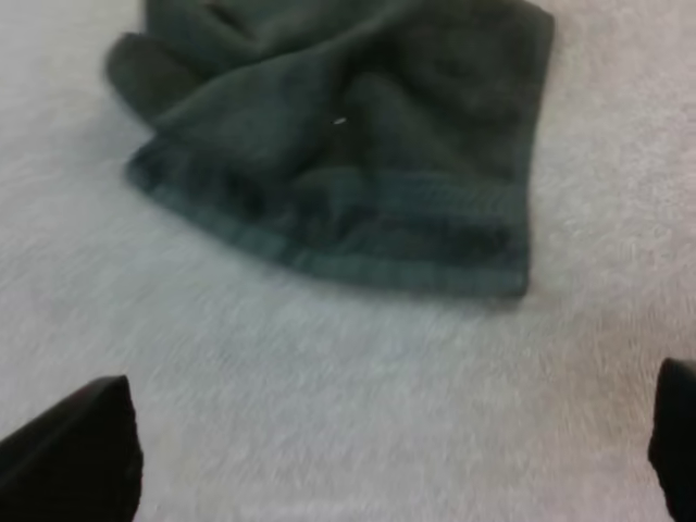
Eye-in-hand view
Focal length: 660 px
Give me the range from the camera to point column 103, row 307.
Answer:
16.7in
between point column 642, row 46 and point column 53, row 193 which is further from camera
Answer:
point column 53, row 193
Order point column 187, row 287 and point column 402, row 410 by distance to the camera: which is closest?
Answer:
point column 402, row 410
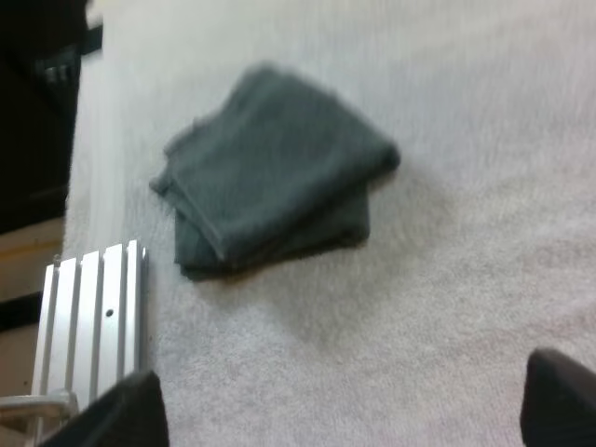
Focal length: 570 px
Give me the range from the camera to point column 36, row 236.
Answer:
62.1in
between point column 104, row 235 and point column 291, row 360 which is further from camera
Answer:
point column 104, row 235
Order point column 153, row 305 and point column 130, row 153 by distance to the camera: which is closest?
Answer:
point column 153, row 305
